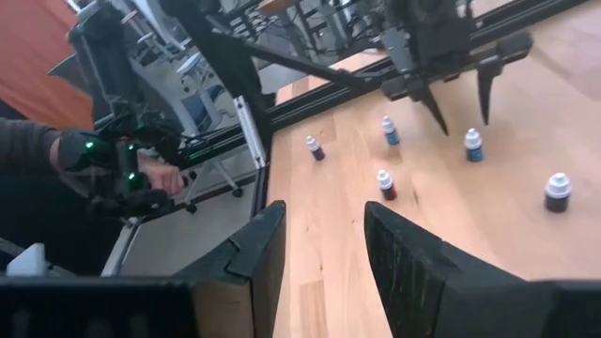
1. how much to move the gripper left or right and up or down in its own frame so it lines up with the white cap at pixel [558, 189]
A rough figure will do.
right: 24 centimeters, down: 6 centimeters
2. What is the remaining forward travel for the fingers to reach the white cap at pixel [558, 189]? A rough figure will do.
about 17 centimeters
